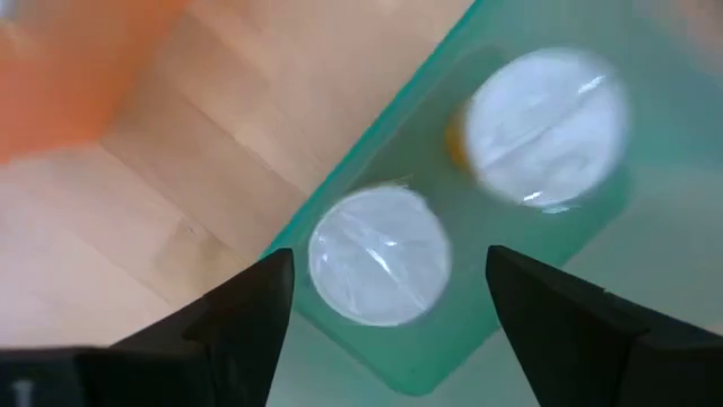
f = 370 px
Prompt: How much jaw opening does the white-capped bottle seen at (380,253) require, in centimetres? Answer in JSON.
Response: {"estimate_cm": 4.7}

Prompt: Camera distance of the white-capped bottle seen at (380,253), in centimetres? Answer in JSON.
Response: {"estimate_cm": 12.3}

